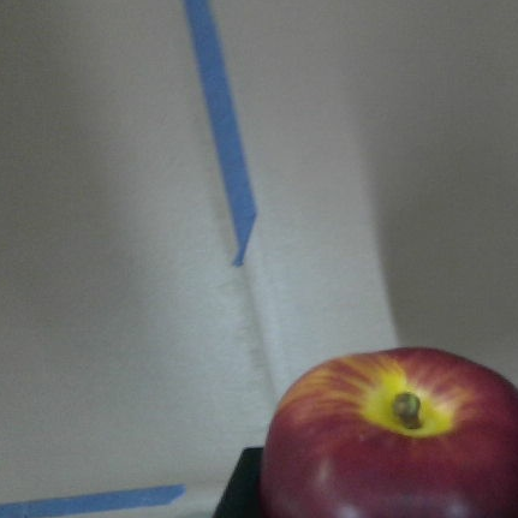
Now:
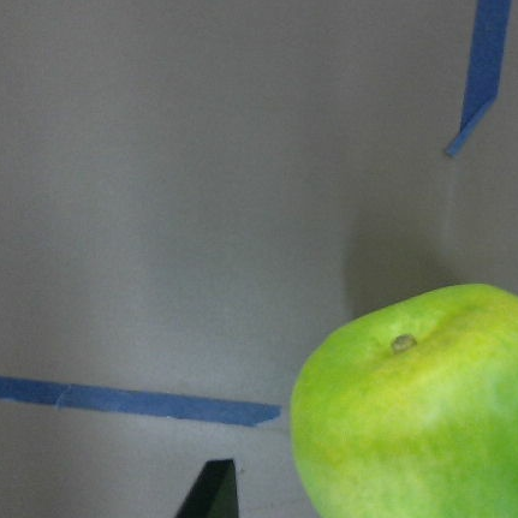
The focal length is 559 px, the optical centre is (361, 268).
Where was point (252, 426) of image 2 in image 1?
[168, 504]
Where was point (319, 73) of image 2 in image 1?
[121, 232]
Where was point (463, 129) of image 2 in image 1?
[239, 246]
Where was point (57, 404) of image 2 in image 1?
[25, 516]
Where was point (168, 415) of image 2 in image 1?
[105, 508]
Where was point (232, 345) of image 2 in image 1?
[132, 446]
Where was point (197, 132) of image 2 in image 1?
[52, 296]
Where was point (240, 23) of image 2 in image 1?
[53, 211]
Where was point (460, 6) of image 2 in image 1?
[204, 157]
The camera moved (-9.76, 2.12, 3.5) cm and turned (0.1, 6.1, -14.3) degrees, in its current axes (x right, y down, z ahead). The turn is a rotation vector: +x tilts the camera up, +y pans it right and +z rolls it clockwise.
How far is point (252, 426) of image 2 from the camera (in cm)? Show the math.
In image 1: (168, 504)
Lens distortion: small
With the camera's turn undone = (168, 504) rotated by (-0.1, -6.1, 14.3) degrees = (43, 452)
Parallax in x = 43 − 252 = -209 px
Pixels from centre = 43 − 361 = -318 px
Depth = (focal length × move right − pixels from centre × move ahead) ÷ parallax = (559 × (-9.76) − (-318) × 3.5) ÷ (-209) = (-5455.84 − (-1113)) ÷ (-209) = -4342.84 ÷ (-209) = 20.8 cm
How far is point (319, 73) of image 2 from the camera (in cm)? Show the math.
In image 1: (121, 232)
Lens distortion: small
With the camera's turn undone = (121, 232) rotated by (-0.1, -6.1, 14.3) degrees = (65, 162)
Parallax in x = 65 − 319 = -254 px
Pixels from centre = 65 − 361 = -296 px
Depth = (focal length × move right − pixels from centre × move ahead) ÷ parallax = (559 × (-9.76) − (-296) × 3.5) ÷ (-254) = (-5455.84 − (-1036)) ÷ (-254) = -4419.84 ÷ (-254) = 17.4 cm
